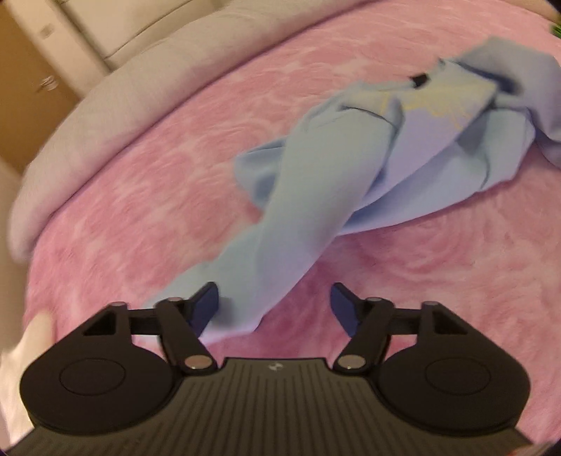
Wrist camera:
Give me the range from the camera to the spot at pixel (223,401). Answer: 0.048 meters
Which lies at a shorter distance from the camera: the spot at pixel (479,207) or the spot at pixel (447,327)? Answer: the spot at pixel (447,327)
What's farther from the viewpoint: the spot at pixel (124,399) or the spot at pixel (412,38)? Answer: the spot at pixel (412,38)
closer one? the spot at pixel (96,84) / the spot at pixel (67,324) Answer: the spot at pixel (67,324)
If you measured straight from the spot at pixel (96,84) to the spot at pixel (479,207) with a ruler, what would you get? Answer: 2.039 meters
